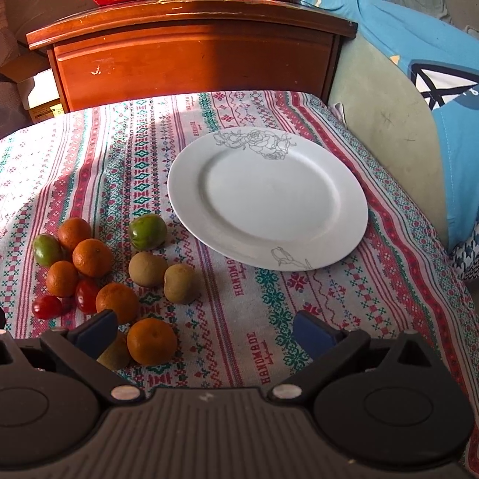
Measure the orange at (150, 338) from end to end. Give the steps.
Physical span ≈ 3.2 cm
Endpoints: (143, 318), (160, 365)
Span in the image = √((160 − 143)² + (365 − 318)²) = 50 px
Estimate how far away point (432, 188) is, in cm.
22.4
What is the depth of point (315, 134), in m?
0.33
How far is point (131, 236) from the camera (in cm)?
21.4
